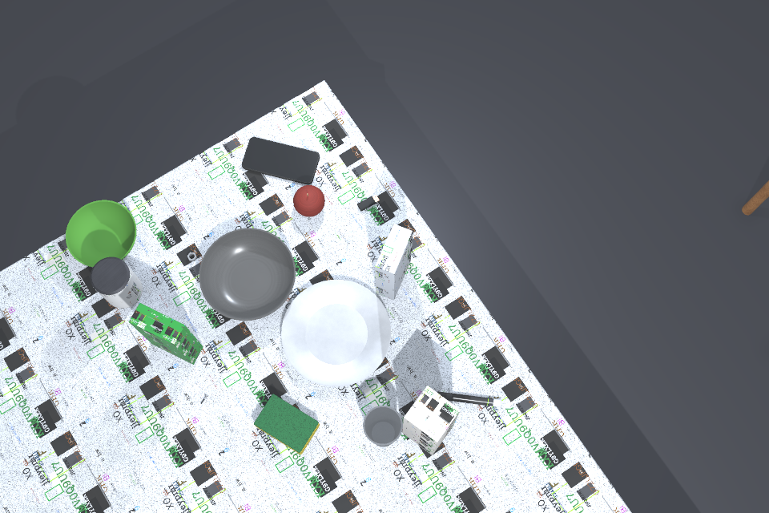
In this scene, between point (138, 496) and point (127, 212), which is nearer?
point (138, 496)

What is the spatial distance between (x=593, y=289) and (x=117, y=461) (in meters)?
1.302

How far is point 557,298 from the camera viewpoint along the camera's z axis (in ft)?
8.497

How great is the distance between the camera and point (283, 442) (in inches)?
72.70

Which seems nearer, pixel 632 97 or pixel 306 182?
pixel 306 182

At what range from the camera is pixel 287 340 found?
1924mm

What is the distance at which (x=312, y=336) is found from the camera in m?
1.939

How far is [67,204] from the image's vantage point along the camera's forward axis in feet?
8.769

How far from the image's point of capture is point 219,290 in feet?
6.427

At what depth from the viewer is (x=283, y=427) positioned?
1.854m

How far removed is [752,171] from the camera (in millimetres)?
2693

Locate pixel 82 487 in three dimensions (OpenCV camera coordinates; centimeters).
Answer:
(-56.2, 42.9, 185.9)

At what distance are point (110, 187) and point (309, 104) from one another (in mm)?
843

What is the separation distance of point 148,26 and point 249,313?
1.238 meters

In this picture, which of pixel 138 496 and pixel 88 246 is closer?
pixel 138 496

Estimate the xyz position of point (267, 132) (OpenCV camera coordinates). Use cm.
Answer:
(-24.3, -25.6, 207.1)

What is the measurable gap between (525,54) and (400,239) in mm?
1185
